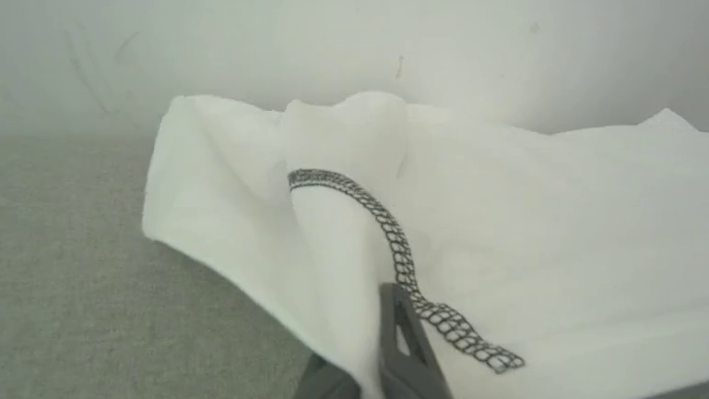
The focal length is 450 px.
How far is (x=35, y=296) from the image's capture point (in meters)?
0.177

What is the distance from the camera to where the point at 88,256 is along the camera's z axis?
199 mm

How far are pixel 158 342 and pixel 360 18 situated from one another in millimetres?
325

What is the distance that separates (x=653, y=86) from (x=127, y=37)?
518 mm

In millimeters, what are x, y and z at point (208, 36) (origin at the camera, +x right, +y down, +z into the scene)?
(-119, -133, 400)

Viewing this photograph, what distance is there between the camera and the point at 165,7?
38.1 cm

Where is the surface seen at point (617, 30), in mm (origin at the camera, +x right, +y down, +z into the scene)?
(256, -166, 440)

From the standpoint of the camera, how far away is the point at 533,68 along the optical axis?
45.5 centimetres

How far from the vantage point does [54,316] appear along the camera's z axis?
0.170 metres

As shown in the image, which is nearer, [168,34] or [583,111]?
[168,34]

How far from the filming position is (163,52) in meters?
0.403

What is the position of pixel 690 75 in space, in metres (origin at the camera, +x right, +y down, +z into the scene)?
(0.368, -0.138, 0.481)

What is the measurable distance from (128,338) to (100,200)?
3.76 inches

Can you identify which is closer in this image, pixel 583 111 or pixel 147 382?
pixel 147 382

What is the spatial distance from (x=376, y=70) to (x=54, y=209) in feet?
0.969

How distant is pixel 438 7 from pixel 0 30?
348mm

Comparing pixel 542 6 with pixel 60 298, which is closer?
pixel 60 298

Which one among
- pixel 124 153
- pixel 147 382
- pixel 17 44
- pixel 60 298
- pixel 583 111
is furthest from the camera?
pixel 583 111

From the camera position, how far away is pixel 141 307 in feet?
0.588

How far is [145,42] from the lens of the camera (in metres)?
0.396

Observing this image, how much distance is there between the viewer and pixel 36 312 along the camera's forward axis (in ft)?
0.560

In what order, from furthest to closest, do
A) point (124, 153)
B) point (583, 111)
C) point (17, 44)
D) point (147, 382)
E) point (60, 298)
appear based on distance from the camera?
point (583, 111), point (17, 44), point (124, 153), point (60, 298), point (147, 382)

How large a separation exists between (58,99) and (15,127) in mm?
51
